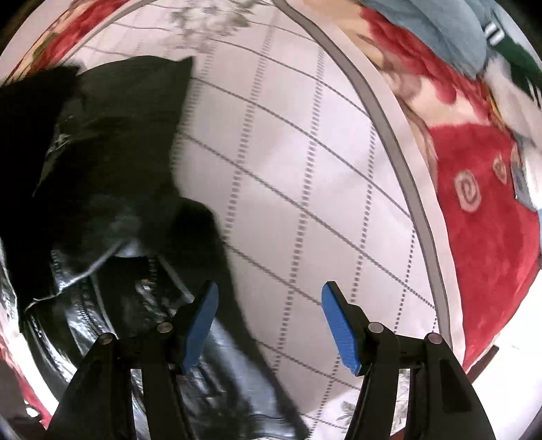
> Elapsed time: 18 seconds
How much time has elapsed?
18 seconds have elapsed.
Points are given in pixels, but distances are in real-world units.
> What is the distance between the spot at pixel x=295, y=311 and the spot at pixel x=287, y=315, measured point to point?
Close to 0.007 metres.
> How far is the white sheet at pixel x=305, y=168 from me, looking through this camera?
Around 0.159 metres.
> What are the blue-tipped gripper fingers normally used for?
They are used for grasping and holding objects.
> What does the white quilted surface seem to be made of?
Fabric
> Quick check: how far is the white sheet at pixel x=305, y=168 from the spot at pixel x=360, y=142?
They're about 0.057 metres apart.
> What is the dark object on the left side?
It is a black piece of clothing with a small dotted pattern.
